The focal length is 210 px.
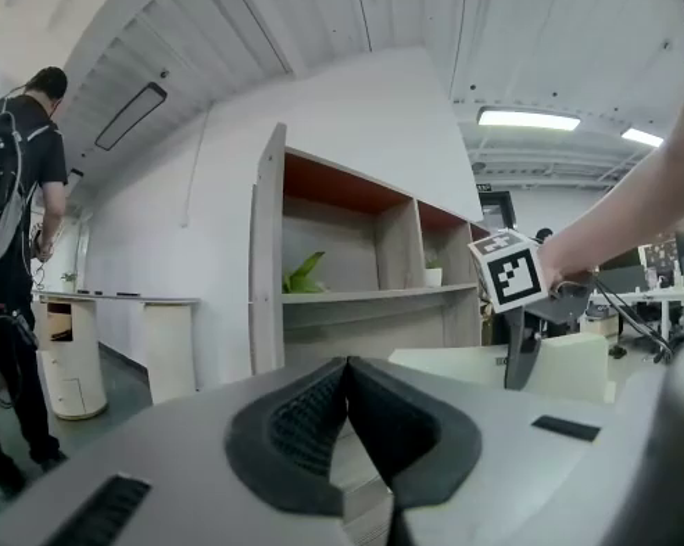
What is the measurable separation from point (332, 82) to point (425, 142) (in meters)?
0.87

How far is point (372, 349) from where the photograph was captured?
497 millimetres

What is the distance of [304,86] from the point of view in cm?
122.1

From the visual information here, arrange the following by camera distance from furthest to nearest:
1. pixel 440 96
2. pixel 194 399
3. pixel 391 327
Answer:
pixel 440 96 > pixel 391 327 > pixel 194 399

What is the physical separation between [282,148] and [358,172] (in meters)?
0.14

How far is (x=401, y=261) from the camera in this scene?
47.2 cm

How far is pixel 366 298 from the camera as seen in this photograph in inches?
13.00

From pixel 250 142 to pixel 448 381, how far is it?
171.4 centimetres

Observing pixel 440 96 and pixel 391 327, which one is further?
pixel 440 96

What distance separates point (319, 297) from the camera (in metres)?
0.28

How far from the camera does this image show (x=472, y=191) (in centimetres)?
89.1

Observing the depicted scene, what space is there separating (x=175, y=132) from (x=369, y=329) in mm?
2712

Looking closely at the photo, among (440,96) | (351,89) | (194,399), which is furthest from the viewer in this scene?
(351,89)

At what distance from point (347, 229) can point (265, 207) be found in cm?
24.4

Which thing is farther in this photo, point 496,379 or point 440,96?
point 440,96

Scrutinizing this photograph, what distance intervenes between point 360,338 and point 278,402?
1.417ft

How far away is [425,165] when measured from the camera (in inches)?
37.69

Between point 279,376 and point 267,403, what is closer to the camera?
point 267,403

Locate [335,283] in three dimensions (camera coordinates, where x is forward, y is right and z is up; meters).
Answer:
(0.458, -0.015, -0.023)

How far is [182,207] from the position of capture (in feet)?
4.58

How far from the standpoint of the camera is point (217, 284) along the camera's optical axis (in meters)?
1.22

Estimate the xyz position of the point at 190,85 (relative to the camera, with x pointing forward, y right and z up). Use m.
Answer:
(1.220, -1.389, 1.687)

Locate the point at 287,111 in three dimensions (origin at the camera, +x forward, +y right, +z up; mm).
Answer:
(1224, -389, 1149)
